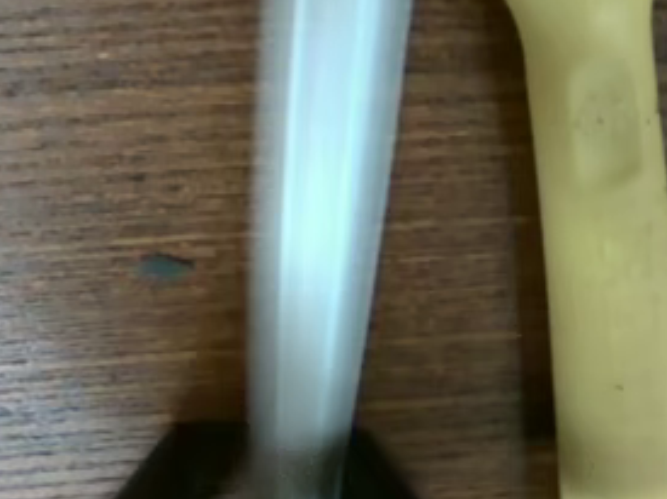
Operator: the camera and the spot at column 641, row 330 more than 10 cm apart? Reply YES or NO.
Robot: NO
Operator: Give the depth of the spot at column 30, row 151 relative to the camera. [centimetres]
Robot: About 8.2 cm
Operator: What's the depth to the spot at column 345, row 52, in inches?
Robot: About 3.0 in
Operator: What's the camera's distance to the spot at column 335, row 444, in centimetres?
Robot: About 9.4 cm
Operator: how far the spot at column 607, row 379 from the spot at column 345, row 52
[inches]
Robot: About 1.7 in
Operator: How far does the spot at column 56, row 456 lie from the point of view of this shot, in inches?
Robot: About 4.0 in
